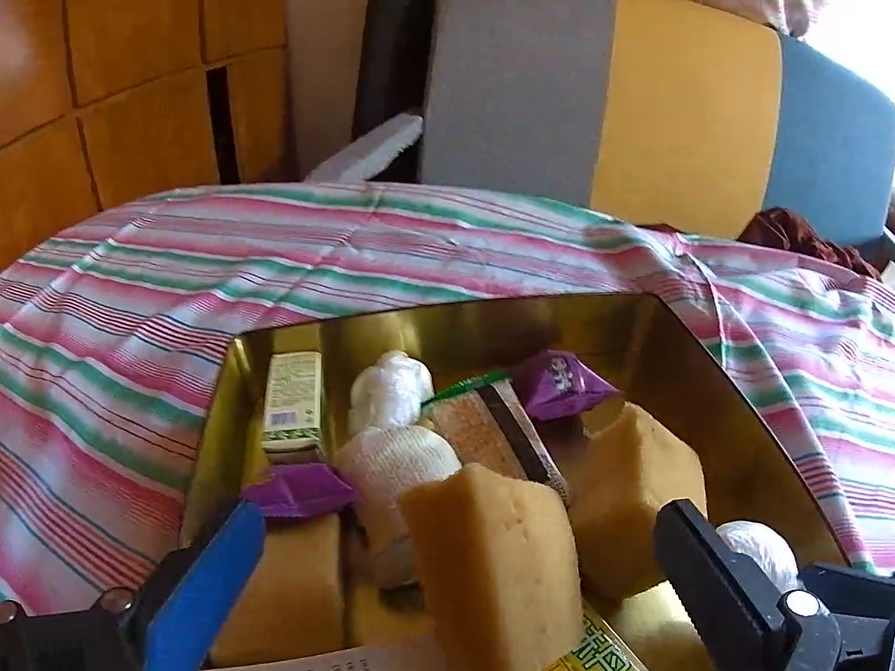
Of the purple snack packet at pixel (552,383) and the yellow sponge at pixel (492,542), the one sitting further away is the purple snack packet.
